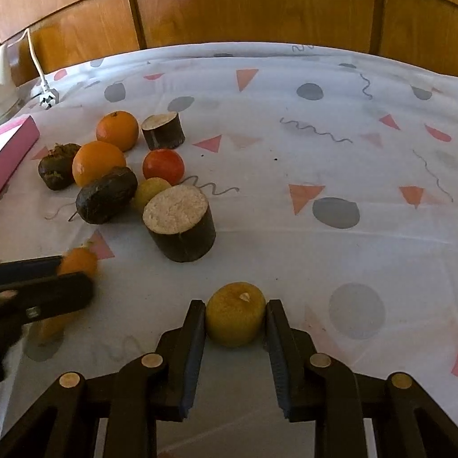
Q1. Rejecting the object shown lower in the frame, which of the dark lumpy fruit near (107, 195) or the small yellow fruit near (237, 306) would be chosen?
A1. The dark lumpy fruit

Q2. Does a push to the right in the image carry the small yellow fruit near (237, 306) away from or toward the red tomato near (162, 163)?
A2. Away from

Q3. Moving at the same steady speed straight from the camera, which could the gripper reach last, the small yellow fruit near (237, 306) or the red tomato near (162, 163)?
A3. The red tomato

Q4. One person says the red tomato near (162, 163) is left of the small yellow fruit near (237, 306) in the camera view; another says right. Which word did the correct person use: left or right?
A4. Left

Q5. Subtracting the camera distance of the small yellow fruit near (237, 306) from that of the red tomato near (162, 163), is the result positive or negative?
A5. Positive

